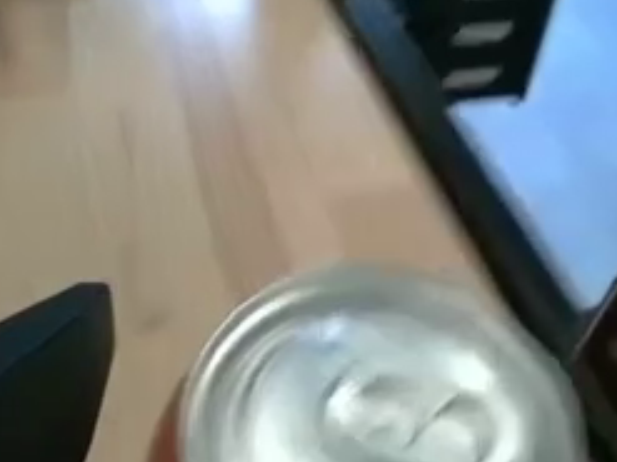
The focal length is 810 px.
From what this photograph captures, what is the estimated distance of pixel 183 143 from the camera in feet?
1.153

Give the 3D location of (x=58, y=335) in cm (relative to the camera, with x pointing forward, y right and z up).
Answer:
(9.1, -2.8, -1.2)

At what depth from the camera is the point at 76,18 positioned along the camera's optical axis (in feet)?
1.374

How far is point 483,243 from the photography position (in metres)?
0.319

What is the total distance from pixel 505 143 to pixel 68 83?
1477 mm

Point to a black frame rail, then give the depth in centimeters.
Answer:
(470, 193), 33.7 centimeters

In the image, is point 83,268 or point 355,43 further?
point 355,43

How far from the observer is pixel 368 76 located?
0.405 metres

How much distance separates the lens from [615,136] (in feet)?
5.915

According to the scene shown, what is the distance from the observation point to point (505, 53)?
0.667m

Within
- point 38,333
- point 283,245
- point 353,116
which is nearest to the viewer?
point 38,333

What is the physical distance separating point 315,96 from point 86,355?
0.982 feet

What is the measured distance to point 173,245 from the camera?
12.08 inches

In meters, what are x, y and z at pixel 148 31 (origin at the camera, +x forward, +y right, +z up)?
(0.416, -0.083, 0.104)

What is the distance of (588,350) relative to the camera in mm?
250

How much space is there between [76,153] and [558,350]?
0.678ft

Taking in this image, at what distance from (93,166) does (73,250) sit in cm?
4.9
